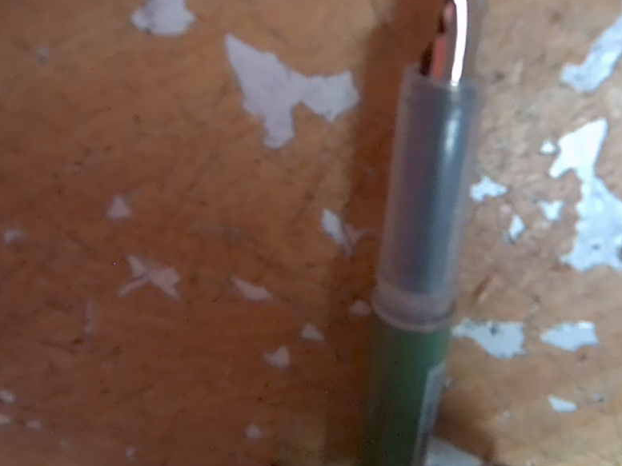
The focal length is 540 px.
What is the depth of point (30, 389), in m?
0.080
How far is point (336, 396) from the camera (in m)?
0.087
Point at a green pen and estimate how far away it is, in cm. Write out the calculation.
Position in the image: (414, 316)
Edge pixels: (373, 300), (453, 311)
Size in pixels = √((453 − 373)² + (311 − 300)²) = 81 px
Real size ≈ 1.1 cm
Depth = focal length × real size ÷ size in pixels = 540 × 1.1 ÷ 81 = 7.3 cm
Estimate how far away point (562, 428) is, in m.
0.095
